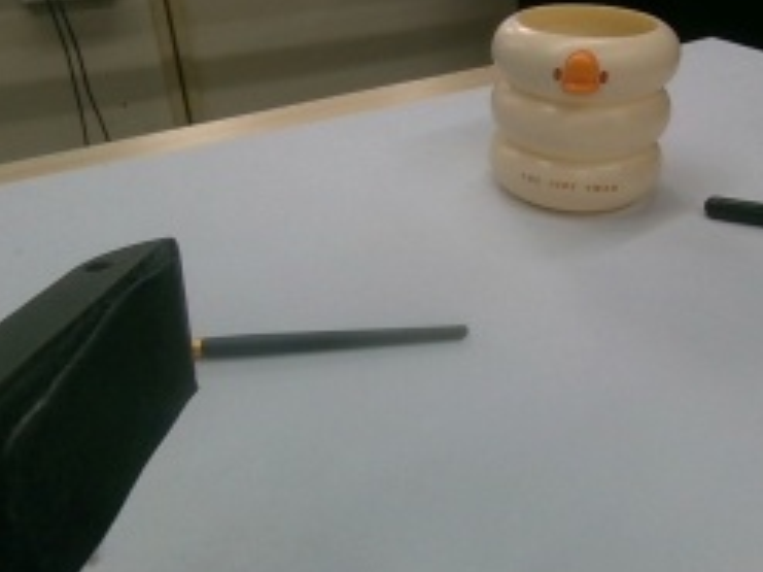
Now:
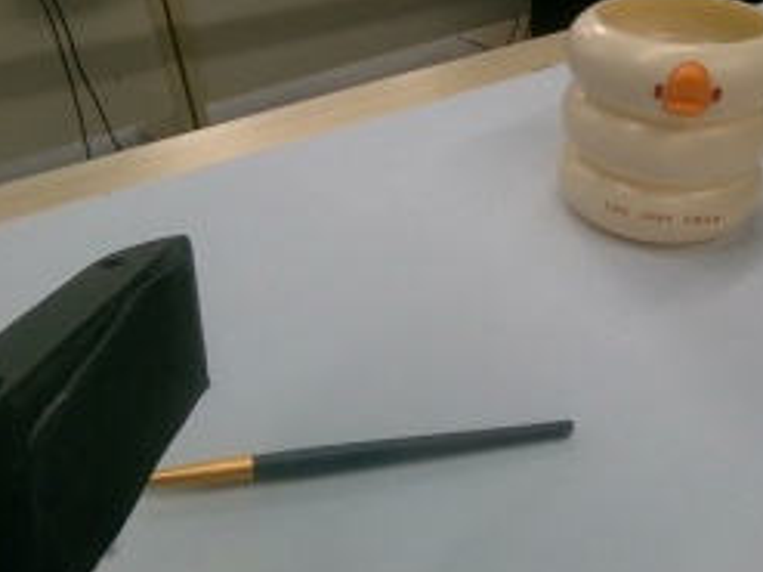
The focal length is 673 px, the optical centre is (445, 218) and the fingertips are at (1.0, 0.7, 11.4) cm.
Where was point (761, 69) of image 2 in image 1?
[646, 59]
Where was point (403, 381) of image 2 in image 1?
[336, 298]
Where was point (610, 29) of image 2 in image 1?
[528, 29]
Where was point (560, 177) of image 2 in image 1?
[491, 160]
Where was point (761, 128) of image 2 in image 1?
[654, 111]
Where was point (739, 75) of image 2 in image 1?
[626, 63]
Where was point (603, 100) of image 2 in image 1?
[523, 88]
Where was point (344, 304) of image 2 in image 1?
[298, 247]
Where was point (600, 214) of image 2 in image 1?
[519, 186]
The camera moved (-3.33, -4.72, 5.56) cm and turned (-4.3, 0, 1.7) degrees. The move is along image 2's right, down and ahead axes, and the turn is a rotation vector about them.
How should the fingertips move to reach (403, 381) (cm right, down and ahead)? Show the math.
Same point in image 1: (336, 298)
Lens distortion: small
Without the rotation = (336, 298) rotated by (4.3, 0, -1.7) degrees = (338, 250)
Disparity in y = 250 - 381 = -131 px
Pixels from centre = 250 - 218 = 32 px
Depth = (focal length · move down - pixels from centre · move ahead) / disparity = (673 · (-4.72) - 32 · 5.56) / (-131) = (-3176.56 - 177.92) / (-131) = -3354.48 / (-131) = 25.6 cm
Right of the camera = (x - centre x) · depth / focal length = (403 - 445) · 25.6 / 673 = -1.6 cm
Down from the camera = (y - centre y) · depth / focal length = (381 - 218) · 25.6 / 673 = 6.2 cm
Offset = (right, down, depth) - fingertips = (-1.6, 6.2, 25.6) - (1.0, 0.7, 11.4) = (-2.6, 5.5, 14.2) cm
Between the fingers? no
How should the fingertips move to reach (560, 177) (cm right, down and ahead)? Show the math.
Same point in image 1: (491, 160)
Lens distortion: small
Without the rotation = (491, 160) rotated by (4.3, 0, -1.7) degrees = (489, 107)
Disparity in x = 489 - 560 = -71 px
Pixels from centre = 489 - 445 = 44 px
Depth = (focal length · move right - pixels from centre · move ahead) / disparity = (673 · (-3.33) - 44 · 5.56) / (-71) = (-2241.09 - 244.64) / (-71) = -2485.73 / (-71) = 35.0 cm
Right of the camera = (x - centre x) · depth / focal length = (560 - 445) · 35.0 / 673 = 6.0 cm
Down from the camera = (y - centre y) · depth / focal length = (177 - 218) · 35.0 / 673 = -2.1 cm
Offset = (right, down, depth) - fingertips = (6.0, -2.1, 35.0) - (1.0, 0.7, 11.4) = (5.0, -2.8, 23.6) cm
Between the fingers? no
